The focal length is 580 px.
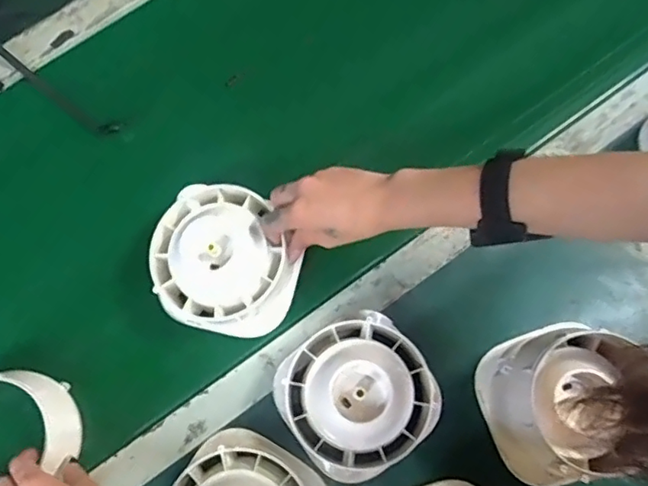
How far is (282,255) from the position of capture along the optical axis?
543 millimetres

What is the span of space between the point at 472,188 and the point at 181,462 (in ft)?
1.188

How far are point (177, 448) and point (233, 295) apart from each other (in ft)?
0.514

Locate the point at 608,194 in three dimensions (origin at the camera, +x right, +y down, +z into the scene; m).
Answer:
(0.183, -0.031, 0.374)

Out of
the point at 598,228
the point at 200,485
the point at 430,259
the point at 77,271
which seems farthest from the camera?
the point at 77,271

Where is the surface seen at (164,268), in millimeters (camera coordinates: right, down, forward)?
(-150, 25, 548)

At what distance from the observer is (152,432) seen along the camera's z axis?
0.545m

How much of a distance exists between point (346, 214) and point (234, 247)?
11.8cm

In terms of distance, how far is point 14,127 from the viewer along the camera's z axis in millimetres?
769

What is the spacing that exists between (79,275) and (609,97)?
27.97 inches

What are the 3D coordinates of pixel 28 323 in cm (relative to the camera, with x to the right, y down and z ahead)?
(-40.1, 10.9, 78.7)

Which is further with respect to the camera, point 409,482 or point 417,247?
point 417,247

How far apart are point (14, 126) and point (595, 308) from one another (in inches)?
28.86

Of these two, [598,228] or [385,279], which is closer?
[598,228]

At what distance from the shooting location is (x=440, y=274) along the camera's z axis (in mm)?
583

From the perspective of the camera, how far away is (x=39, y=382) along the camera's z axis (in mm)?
549

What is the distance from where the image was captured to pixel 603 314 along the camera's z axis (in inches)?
22.42

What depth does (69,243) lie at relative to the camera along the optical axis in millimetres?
818

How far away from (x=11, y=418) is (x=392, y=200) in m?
0.429

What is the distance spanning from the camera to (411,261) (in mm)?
590

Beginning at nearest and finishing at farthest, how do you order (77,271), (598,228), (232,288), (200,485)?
1. (598,228)
2. (200,485)
3. (232,288)
4. (77,271)

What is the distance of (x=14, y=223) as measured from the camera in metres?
0.786

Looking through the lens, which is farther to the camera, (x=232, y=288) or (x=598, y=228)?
(x=232, y=288)
